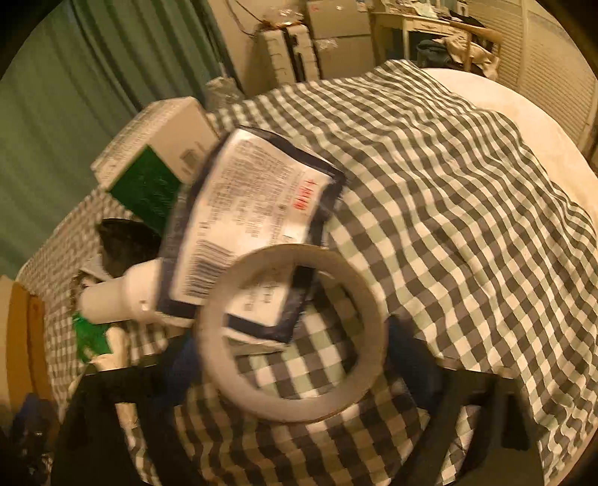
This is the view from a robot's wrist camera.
* **the tape roll at (292, 332)–the point at (102, 252) distance (meters):** 0.181
* **depth of the point at (233, 294) (meters):** 0.104
* **lens-to-point at (353, 440) distance (meters):** 0.084
* **the tape roll at (292, 332) vs the point at (102, 252) nearer camera:** tape roll at (292, 332)
